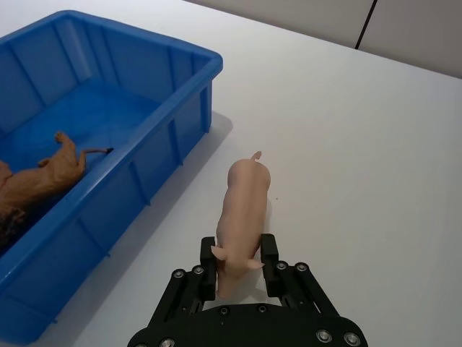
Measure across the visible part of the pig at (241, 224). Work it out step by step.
Physical span: about 2.8 cm
Edges: (218, 222), (263, 226)
Span in pixels = sqrt((263 - 218)^2 + (226 - 222)^2) = 45 px
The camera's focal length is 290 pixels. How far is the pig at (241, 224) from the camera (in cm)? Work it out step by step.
Depth = focal length * physical span / span in pixels = 290 * 2.8 / 45 = 18.0 cm
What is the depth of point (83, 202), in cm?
14.7
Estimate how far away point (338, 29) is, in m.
0.406
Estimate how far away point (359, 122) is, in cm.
30.5
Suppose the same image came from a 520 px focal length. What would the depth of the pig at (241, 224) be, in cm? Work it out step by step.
Depth = focal length * physical span / span in pixels = 520 * 2.8 / 45 = 32.4 cm
